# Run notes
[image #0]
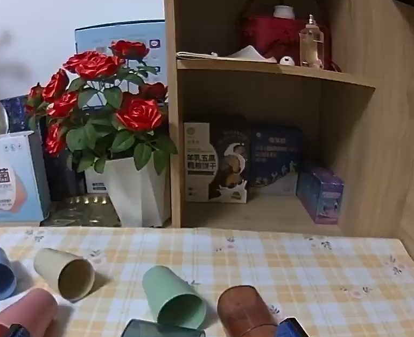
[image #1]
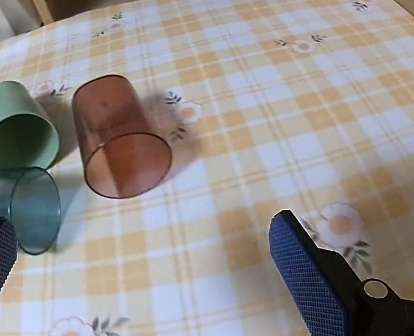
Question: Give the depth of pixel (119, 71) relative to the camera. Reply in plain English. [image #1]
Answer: I'd say 0.389 meters.

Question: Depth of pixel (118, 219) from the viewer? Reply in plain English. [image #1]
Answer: It's 0.272 meters away.

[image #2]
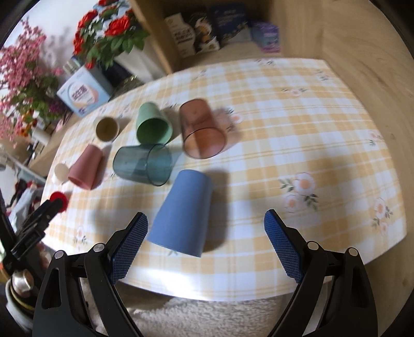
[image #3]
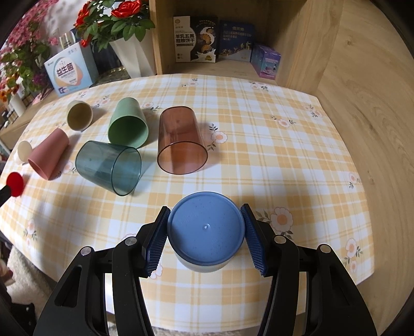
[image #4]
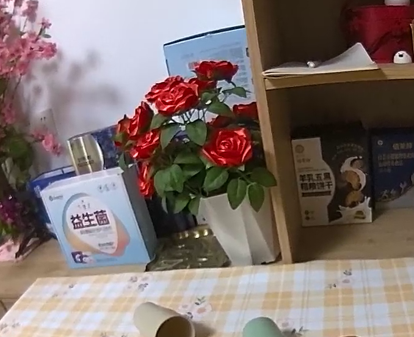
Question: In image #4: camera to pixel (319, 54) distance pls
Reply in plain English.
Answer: The camera is 0.868 meters from pixel (319, 54).

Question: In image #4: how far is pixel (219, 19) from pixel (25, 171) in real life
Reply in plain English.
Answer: roughly 0.853 meters

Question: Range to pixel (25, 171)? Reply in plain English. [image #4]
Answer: Pixel (25, 171) sits about 1.286 meters away.

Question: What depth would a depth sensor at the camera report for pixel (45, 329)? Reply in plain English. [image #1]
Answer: It's roughly 0.217 meters from the lens.

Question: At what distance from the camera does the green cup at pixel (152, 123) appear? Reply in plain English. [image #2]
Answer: About 0.342 meters from the camera.

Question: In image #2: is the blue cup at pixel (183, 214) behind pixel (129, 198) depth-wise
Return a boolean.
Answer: false

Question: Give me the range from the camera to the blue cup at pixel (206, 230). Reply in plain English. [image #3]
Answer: It's roughly 0.097 meters from the lens.

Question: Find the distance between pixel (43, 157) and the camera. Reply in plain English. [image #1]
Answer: Its depth is about 0.311 meters.

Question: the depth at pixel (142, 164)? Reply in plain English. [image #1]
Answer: Depth: 0.265 meters.

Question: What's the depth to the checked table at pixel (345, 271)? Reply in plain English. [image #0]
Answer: The camera is 0.583 meters from the checked table at pixel (345, 271).

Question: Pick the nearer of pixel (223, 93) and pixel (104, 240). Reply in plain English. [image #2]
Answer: Pixel (104, 240), it seems.

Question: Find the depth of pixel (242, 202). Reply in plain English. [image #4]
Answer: Approximately 0.693 meters.

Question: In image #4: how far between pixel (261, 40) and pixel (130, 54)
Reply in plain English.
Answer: That's roughly 0.577 meters.

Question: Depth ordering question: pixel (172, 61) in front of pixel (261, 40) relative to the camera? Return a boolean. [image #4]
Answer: false

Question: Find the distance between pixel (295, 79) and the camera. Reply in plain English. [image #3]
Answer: Somewhere near 0.402 meters.

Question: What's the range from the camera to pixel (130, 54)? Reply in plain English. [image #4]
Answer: Pixel (130, 54) sits about 1.066 meters away.

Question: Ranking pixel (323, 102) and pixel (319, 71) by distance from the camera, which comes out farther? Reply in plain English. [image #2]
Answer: Pixel (319, 71) is further away.

